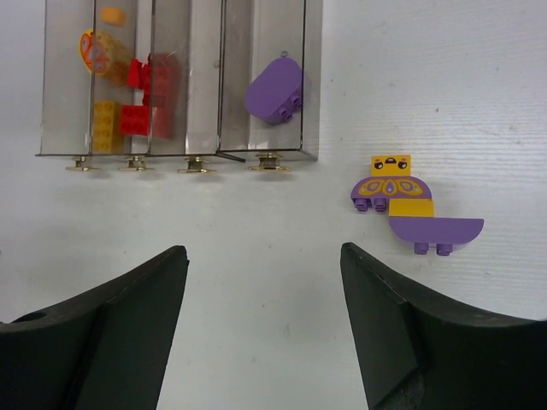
Closer to the gripper's fingertips: the purple lego at (274,94) or the yellow lego at (385,166)? Return JSON.
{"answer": "yellow lego"}
Is the purple lego at (274,94) to the right of the yellow brick at (405,207) or to the left of it, in the image? Return JSON.
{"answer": "left"}
On screen, must the purple lego at (274,94) move down or up to reach the yellow brick at (405,207)? Return JSON.
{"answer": "down"}
